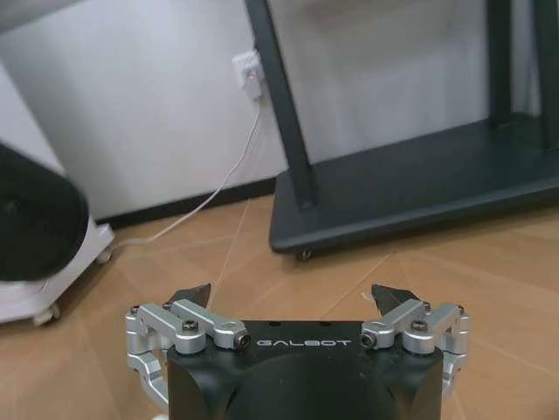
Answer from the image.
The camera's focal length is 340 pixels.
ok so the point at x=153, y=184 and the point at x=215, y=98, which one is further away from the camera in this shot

The point at x=153, y=184.

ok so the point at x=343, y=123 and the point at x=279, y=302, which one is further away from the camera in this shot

The point at x=343, y=123.

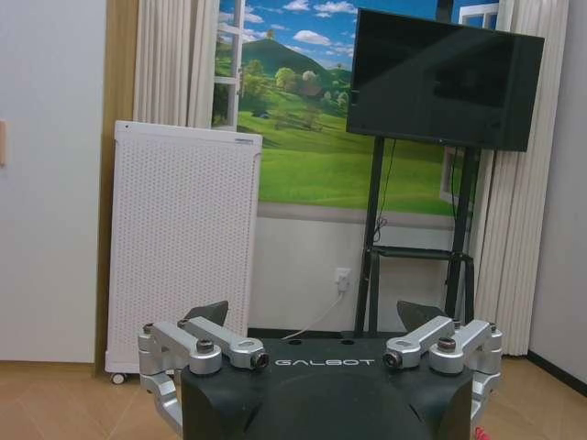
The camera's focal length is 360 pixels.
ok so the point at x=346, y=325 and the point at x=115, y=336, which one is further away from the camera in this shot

The point at x=346, y=325.

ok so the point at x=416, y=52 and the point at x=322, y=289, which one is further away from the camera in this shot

The point at x=322, y=289.

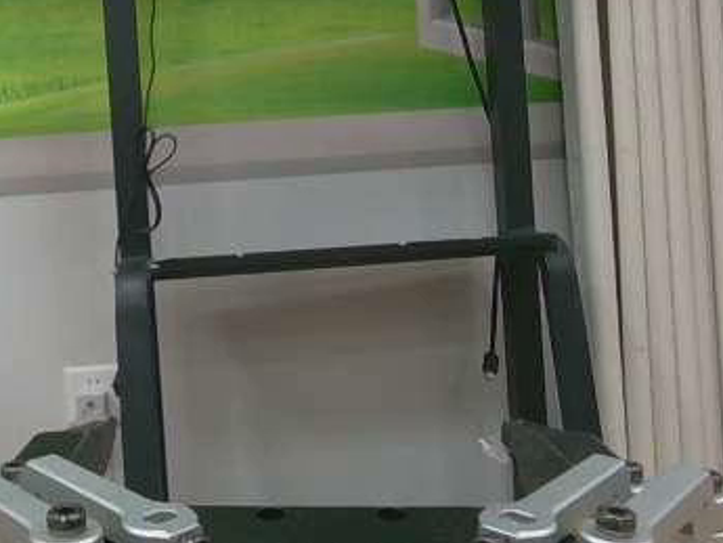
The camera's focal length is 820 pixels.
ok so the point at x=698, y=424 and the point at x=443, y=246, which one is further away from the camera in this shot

The point at x=698, y=424.

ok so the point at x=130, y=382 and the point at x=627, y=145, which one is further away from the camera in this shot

The point at x=627, y=145.

